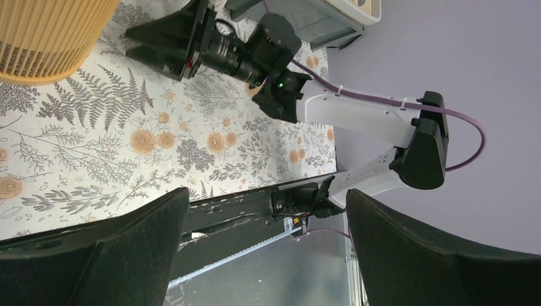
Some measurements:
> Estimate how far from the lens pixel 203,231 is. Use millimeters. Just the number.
523
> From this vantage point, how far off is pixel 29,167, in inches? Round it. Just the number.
13
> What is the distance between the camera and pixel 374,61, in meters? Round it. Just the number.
0.88
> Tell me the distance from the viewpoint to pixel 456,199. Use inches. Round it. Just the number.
30
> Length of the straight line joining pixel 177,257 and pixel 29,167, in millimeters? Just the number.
254
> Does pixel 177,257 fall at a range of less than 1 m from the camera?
yes
